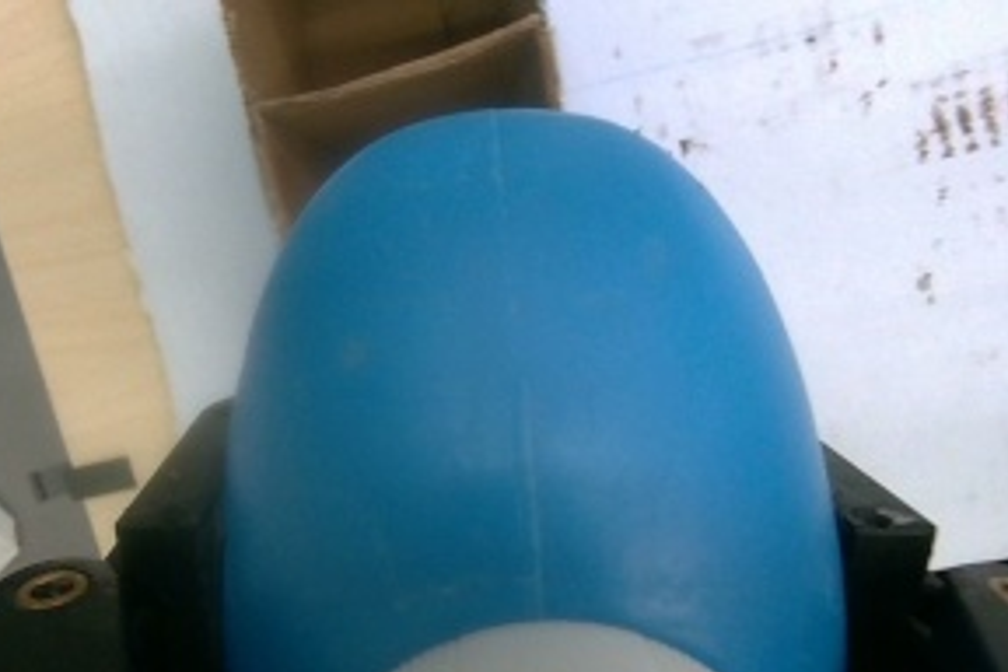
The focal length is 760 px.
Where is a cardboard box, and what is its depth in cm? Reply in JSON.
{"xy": [407, 82], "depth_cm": 23.8}
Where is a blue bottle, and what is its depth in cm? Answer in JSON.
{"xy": [526, 435], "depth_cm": 6.6}
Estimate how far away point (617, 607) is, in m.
0.063
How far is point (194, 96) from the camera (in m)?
0.400
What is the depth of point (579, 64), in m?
0.380
